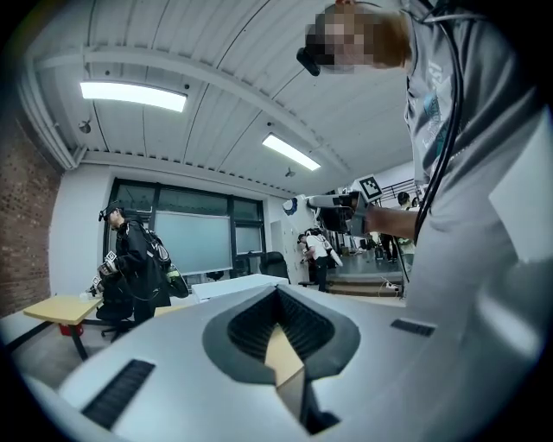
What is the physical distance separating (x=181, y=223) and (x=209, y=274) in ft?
4.080

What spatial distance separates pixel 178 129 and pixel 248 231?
265.9 centimetres

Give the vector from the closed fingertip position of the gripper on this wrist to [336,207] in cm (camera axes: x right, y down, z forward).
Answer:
(13.9, -8.7, 19.4)

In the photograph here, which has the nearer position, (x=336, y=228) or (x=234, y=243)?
(x=336, y=228)

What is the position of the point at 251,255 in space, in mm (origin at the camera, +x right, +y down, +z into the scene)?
(-642, 894, 3251)

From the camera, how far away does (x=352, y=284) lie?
8.597ft

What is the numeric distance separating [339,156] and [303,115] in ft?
4.589

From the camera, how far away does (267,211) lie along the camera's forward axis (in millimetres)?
3613

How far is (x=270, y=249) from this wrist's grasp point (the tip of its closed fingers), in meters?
3.395

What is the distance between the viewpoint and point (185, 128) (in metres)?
1.417

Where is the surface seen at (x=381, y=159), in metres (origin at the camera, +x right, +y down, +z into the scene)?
(2.603, -1.550, 2.543)

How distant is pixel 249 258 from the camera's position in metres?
3.215

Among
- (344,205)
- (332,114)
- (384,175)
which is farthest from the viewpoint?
(384,175)

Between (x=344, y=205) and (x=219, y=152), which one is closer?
(x=344, y=205)

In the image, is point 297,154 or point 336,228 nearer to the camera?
point 336,228

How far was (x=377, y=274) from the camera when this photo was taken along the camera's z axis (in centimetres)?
236.9

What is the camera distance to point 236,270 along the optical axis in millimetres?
2920

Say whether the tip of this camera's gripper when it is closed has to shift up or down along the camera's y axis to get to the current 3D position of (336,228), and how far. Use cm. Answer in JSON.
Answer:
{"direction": "up", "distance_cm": 3.4}

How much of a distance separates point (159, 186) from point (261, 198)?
2.564 meters

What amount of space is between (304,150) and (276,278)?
241.3cm

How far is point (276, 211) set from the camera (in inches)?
147.91

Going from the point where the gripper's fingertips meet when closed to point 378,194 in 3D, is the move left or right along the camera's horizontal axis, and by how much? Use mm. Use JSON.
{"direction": "right", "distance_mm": 244}

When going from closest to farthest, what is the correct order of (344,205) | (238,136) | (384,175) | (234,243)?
1. (344,205)
2. (238,136)
3. (234,243)
4. (384,175)

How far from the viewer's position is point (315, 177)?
3.408 m

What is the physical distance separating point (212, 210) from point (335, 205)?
3.158m

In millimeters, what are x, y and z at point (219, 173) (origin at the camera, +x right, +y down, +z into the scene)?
(-1288, -1096, 2710)

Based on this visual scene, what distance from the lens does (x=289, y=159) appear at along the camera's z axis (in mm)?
2559
